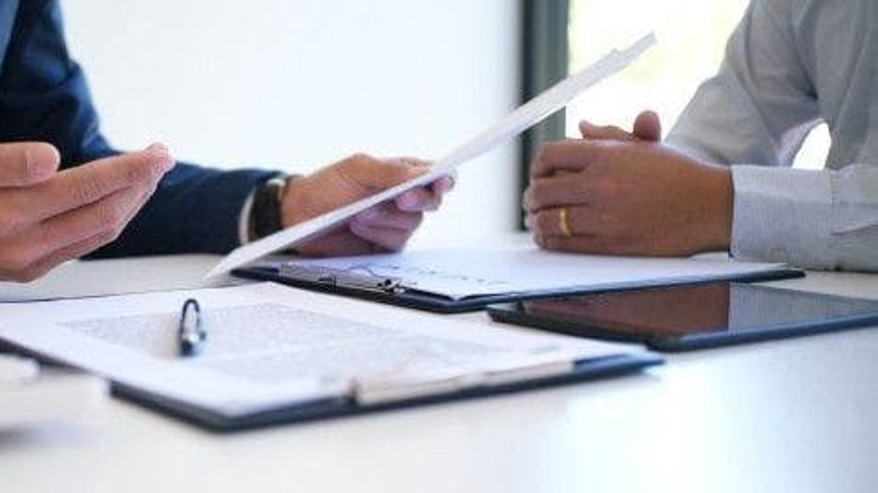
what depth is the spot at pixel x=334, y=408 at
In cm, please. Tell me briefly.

From the viewpoint of this photo, the spot at pixel x=334, y=408 is 79.2 cm away.

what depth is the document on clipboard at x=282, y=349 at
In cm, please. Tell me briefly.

From the viewpoint of this photo, the document on clipboard at x=282, y=349 is 89.2 cm away.

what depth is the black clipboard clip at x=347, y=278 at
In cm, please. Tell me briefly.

From the viewpoint of this photo, the black clipboard clip at x=347, y=278 is 116.2 cm away.

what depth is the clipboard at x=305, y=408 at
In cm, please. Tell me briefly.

From the viewpoint of this photo, the clipboard at x=305, y=408 is 78.8 cm away.

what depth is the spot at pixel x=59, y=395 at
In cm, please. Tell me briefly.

From the viewpoint of this photo, the spot at pixel x=59, y=395 is 75.9 cm away.

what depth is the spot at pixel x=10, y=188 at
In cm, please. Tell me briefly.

From the viewpoint of this photo, the spot at pixel x=10, y=188 is 107.2 cm away.

